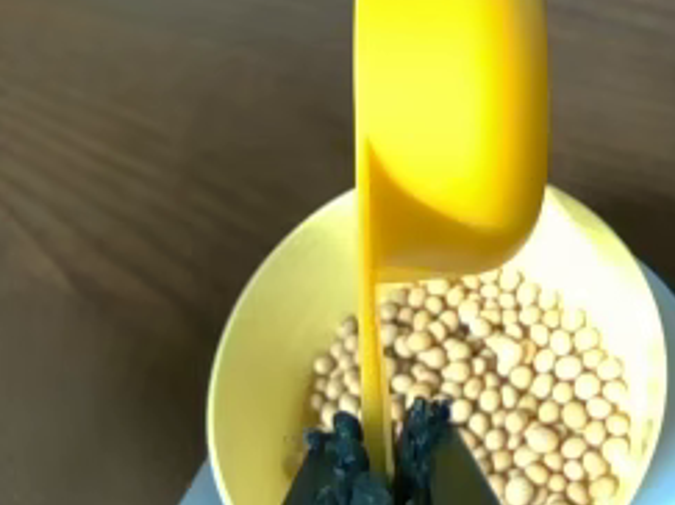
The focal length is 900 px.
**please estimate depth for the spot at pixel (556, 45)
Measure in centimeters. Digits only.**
36.4

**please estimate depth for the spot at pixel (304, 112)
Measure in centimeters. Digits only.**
40.1

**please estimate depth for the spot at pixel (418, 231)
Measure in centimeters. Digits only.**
11.5

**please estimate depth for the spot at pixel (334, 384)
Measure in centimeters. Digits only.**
26.9

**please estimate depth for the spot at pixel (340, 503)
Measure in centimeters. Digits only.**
8.4

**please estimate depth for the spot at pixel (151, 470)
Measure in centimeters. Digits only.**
34.4

